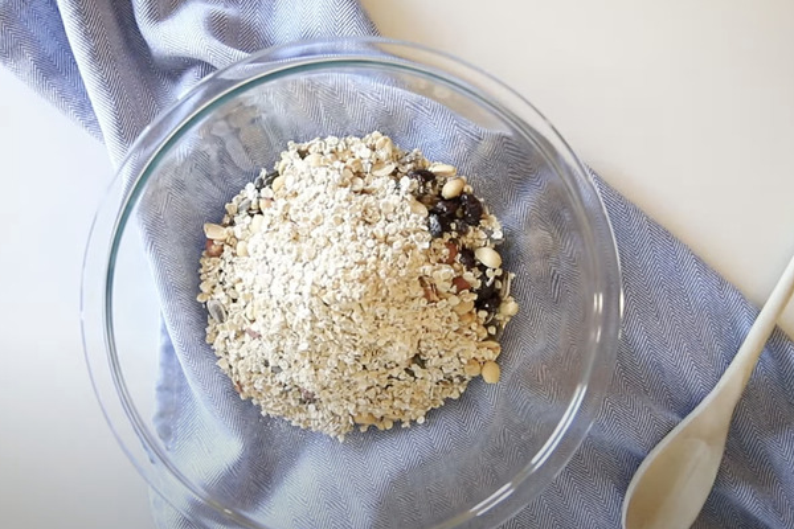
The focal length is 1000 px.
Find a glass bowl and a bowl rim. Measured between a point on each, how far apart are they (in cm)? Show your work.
Glass bowl: at (368, 467), depth: about 49.7 cm
Bowl rim: at (152, 450), depth: about 48.4 cm
Gap across the image: about 10.5 cm
Depth gap = 49.7 - 48.4 = 1.3 cm
Distance = sqrt(gap across the image^2 + depth gap^2) = sqrt(10.5^2 + 1.3^2) = 10.6 cm
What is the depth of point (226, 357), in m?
0.484
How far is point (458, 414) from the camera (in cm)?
49.4
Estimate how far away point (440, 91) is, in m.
0.468
